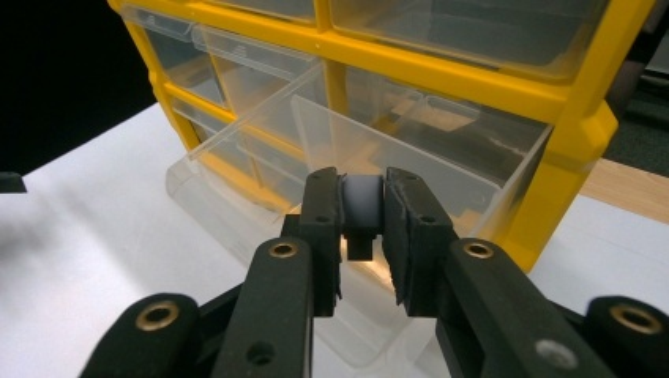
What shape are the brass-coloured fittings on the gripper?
They are round rings with a hole in the middle.

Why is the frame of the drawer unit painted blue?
The frame of the drawer unit is yellow, not blue.

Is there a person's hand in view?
No, there isn't one in view.

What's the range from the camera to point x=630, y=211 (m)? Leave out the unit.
0.327

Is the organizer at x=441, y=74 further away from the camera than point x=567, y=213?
No

